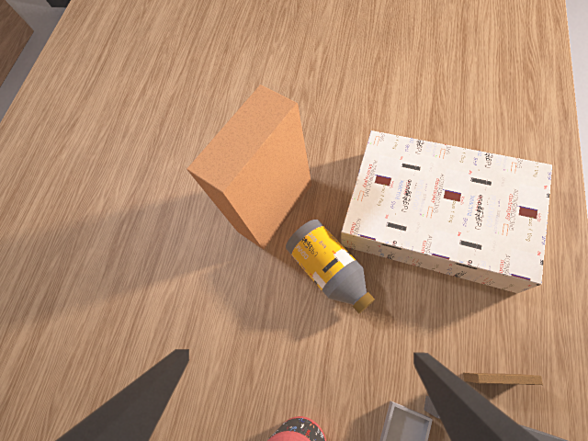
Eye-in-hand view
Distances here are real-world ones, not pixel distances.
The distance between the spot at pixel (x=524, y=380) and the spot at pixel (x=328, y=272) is 260 mm.
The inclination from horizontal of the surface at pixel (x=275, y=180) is 90°.
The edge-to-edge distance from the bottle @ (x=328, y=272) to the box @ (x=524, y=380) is 144 mm.
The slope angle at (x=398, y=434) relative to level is 0°.
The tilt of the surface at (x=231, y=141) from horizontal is 0°.
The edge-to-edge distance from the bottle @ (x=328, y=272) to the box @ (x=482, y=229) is 6 mm.
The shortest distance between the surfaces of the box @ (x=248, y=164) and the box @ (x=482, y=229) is 76 mm.
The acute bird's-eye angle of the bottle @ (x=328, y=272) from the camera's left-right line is 51°.
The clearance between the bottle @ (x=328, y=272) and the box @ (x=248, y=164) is 39 mm.
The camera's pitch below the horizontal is 67°.
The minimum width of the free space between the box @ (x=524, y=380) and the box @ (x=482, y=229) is 106 mm.
